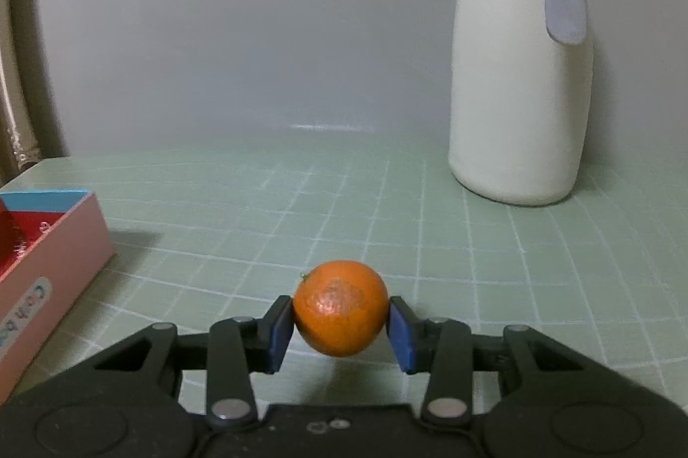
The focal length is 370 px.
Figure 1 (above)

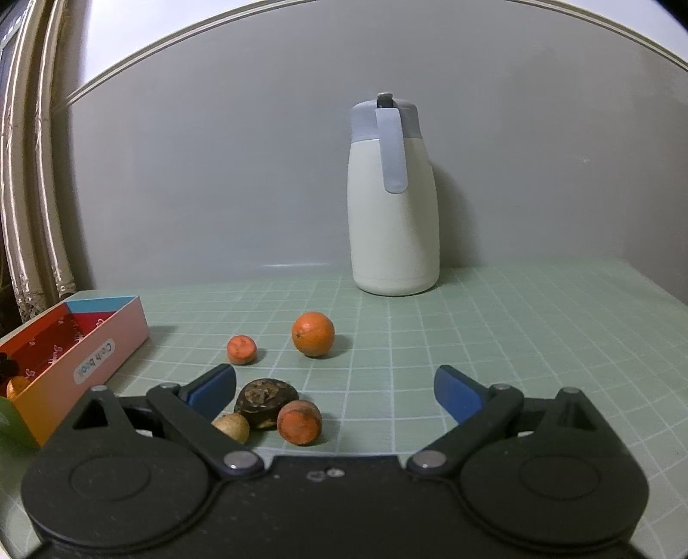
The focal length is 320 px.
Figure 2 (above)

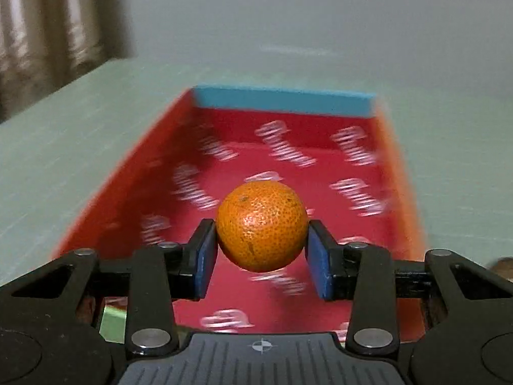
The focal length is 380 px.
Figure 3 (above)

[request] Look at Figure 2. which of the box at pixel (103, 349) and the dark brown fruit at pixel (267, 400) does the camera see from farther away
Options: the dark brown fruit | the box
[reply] the box
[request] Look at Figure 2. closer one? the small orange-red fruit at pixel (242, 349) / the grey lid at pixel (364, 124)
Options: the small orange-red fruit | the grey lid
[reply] the small orange-red fruit
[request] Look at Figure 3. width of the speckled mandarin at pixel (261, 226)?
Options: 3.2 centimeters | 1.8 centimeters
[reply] 3.2 centimeters
